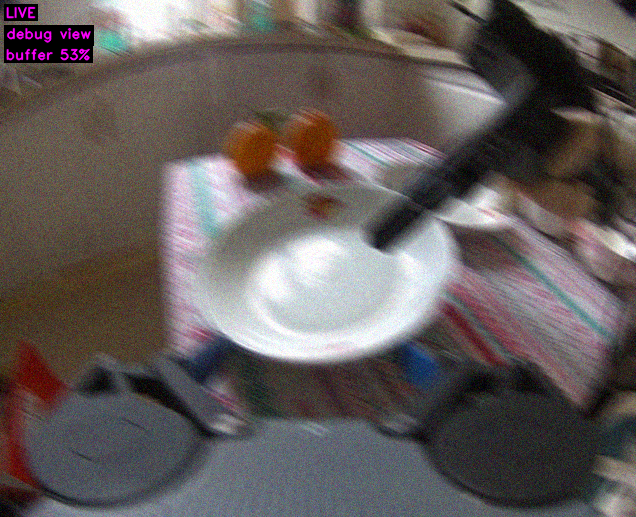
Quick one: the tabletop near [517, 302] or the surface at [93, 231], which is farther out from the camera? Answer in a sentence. That's the surface at [93, 231].
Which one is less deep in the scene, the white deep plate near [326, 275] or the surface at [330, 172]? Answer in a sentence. It's the white deep plate near [326, 275].
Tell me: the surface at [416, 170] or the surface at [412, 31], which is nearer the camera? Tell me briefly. The surface at [416, 170], I think.
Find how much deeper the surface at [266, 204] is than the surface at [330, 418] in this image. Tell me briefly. 9 centimetres farther.
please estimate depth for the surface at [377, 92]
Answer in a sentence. I'd say 111 centimetres.
